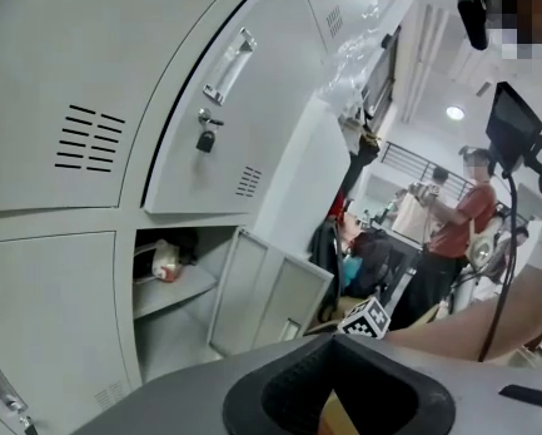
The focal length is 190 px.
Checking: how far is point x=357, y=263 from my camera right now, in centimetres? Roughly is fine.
~101 cm
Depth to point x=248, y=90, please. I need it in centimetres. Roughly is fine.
~30 cm
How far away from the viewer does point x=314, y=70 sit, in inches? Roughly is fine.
~16 in
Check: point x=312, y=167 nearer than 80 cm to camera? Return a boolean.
True
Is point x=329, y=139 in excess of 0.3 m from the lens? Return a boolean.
True
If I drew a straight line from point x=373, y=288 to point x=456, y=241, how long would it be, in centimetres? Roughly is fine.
~65 cm
